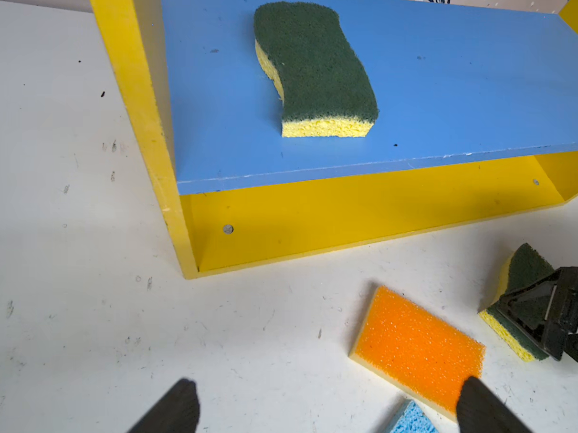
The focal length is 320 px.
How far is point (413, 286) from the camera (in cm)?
34.9
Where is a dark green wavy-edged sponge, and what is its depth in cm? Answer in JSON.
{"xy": [306, 56], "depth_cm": 22.4}
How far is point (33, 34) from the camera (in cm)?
39.5
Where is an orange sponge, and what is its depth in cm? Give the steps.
Pixel: (408, 346)
Edges: (397, 386), (438, 318)
Size in pixels = √((438 - 397)² + (386 - 318)²) = 79 px
Actual size ≈ 7.3 cm
Depth = focal length · actual size / size in pixels = 320 · 7.3 / 79 = 29.6 cm
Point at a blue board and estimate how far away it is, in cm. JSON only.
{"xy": [491, 84], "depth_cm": 31.0}
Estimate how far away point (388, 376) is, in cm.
28.1
